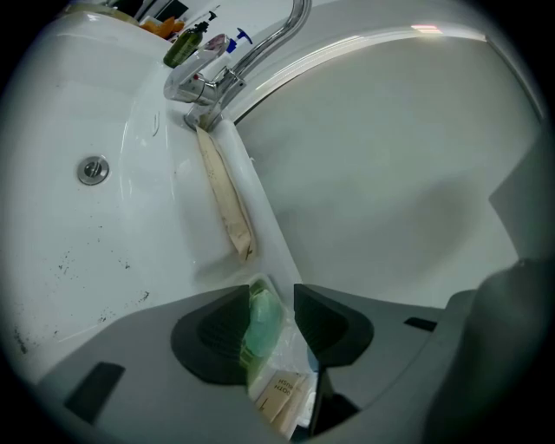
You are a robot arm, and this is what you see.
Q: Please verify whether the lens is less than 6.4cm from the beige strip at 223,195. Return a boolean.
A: False
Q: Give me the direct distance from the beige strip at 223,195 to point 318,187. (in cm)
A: 28.8cm
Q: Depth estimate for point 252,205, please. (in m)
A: 0.175m
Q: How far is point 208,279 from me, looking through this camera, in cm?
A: 11.3cm
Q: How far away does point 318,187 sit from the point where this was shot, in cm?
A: 36.2cm
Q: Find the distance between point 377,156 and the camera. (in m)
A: 0.279m
